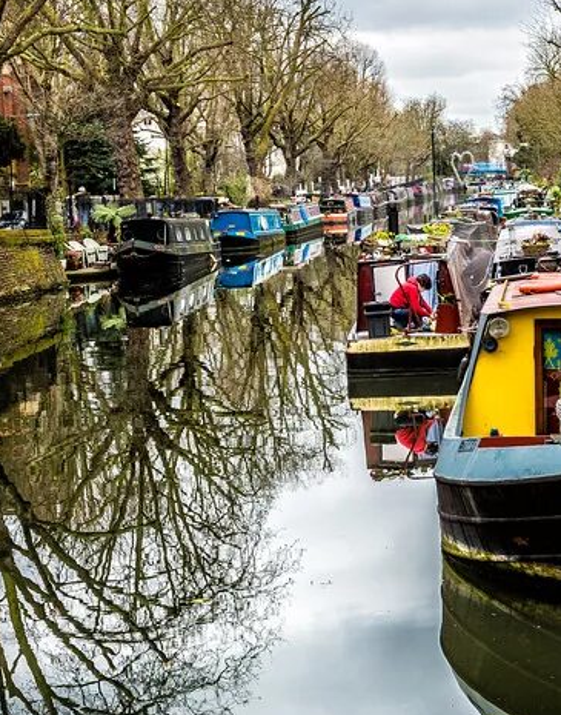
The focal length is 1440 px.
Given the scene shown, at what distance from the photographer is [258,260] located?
194ft

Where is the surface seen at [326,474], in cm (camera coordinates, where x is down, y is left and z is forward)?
(138, -56, 1731)

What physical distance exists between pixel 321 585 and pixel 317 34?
6051cm

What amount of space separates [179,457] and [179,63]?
34.2 metres

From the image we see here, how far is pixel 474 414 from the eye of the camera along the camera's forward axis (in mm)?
12956

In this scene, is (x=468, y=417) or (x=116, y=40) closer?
(x=468, y=417)

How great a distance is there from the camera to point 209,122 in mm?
71581

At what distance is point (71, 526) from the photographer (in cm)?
1462

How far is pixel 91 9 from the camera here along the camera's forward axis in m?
49.1

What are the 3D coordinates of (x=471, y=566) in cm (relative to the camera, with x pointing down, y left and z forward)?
(170, -156, 1183)

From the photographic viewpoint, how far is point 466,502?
37.4 feet

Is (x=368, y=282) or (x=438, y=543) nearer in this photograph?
(x=438, y=543)

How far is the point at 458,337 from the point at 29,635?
47.3ft

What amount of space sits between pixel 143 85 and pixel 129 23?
128 inches

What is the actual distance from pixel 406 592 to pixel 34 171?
48.3m

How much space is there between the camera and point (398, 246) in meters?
33.0

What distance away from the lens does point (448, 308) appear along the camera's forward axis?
87.8 ft

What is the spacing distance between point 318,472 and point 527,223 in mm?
20923

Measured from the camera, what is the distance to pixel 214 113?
7414cm

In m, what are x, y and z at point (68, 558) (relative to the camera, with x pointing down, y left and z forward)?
(1.81, 1.91, 13.48)

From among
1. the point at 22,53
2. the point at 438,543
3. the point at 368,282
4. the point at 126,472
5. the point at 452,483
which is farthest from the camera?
the point at 22,53

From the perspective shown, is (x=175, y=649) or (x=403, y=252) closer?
(x=175, y=649)

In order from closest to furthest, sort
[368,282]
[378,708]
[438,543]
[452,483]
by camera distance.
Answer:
1. [378,708]
2. [452,483]
3. [438,543]
4. [368,282]
